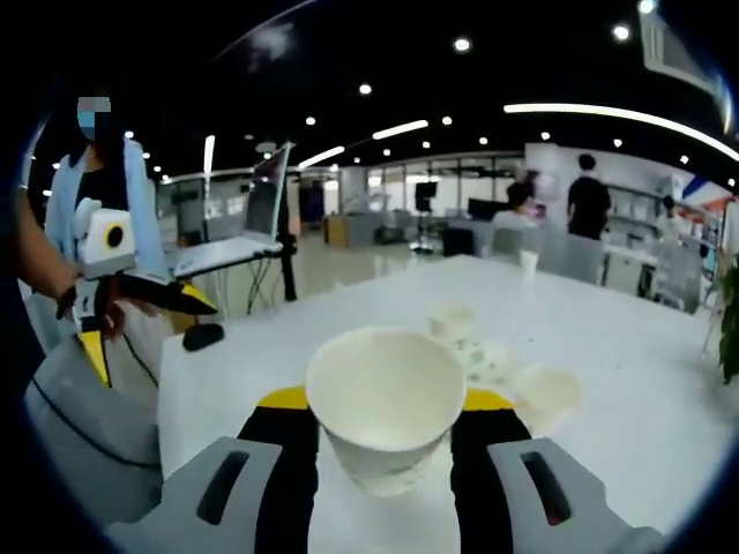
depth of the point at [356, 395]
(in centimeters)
8.5 centimeters.

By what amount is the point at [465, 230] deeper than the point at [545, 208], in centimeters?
189.0 centimeters.

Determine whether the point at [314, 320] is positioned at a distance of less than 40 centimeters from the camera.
No.

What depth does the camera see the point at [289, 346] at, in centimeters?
40.9 centimeters.

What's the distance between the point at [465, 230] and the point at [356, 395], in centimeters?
460.4 centimeters.

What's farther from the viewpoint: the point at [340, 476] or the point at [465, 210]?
The point at [465, 210].

